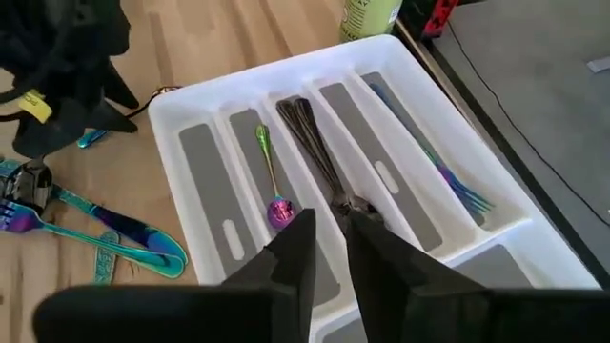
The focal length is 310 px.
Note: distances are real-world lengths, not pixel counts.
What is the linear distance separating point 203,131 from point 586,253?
174.0cm

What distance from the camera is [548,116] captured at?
169.8 centimetres

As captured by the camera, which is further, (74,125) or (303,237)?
(74,125)

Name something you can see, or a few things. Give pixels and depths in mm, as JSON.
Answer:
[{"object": "pink-bowled spoon", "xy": [281, 212], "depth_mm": 306}]

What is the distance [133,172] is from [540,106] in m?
2.097

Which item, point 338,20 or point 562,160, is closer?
point 338,20

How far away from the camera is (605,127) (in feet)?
5.547

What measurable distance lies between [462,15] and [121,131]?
2.320 meters

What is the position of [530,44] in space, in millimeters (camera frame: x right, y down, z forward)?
(1444, -798, 1952)

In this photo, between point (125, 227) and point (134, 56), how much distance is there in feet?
0.778

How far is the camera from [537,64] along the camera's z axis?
187.7cm

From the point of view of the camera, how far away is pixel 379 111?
370 millimetres

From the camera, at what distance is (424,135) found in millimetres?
371

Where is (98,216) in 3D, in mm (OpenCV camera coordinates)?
(-205, 47, 307)

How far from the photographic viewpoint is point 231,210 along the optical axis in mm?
317

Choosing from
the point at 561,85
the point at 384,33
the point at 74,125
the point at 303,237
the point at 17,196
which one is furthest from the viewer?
the point at 561,85

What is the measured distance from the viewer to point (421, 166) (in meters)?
0.328

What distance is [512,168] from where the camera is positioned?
153.5 centimetres
